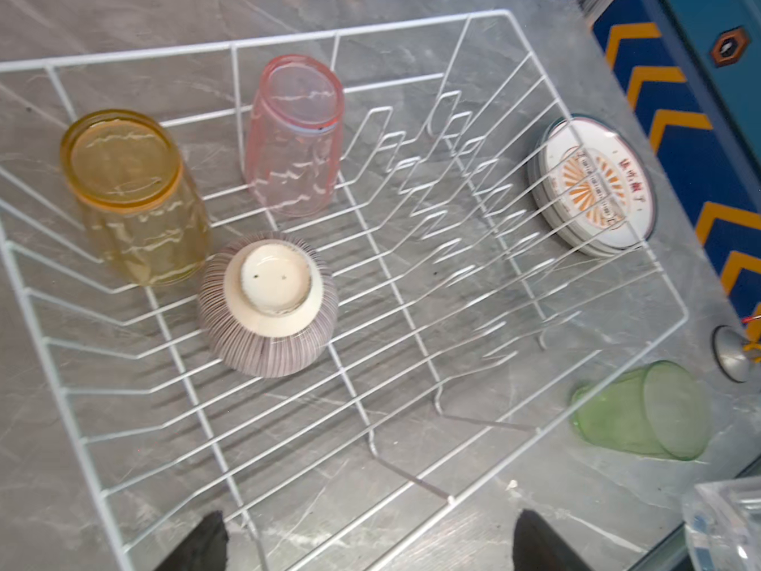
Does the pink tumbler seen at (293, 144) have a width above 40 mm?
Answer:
yes
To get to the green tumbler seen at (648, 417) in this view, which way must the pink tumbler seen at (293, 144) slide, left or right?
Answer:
right
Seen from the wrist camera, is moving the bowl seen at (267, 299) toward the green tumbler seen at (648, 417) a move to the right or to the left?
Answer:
right
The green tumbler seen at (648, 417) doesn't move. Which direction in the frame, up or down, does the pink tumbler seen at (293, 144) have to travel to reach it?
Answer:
down
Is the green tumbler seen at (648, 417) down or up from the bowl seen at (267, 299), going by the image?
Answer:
down
